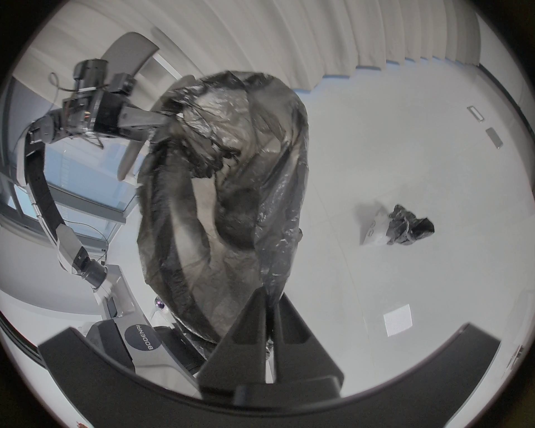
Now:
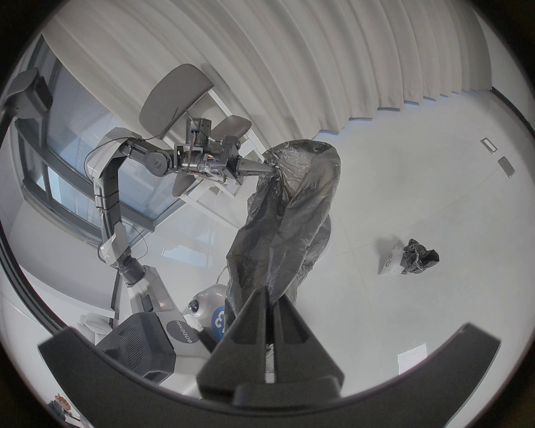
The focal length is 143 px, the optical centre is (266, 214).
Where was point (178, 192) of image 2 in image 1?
[121, 175]
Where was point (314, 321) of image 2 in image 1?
[293, 300]
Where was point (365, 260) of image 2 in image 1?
[345, 230]
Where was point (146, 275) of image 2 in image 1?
[108, 276]
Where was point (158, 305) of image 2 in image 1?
[121, 308]
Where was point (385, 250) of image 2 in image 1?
[367, 217]
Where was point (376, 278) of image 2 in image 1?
[358, 249]
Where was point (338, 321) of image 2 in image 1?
[319, 299]
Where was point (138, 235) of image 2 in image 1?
[112, 230]
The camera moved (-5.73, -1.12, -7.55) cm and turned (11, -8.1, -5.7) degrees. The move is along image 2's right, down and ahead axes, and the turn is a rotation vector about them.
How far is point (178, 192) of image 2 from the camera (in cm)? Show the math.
Same point in image 1: (121, 175)
Lens distortion: too large to triangulate
Depth by eye ≈ 45.6 cm
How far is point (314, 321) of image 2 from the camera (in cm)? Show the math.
Same point in image 1: (293, 300)
Lens distortion: too large to triangulate
Depth by eye ≈ 42.6 cm
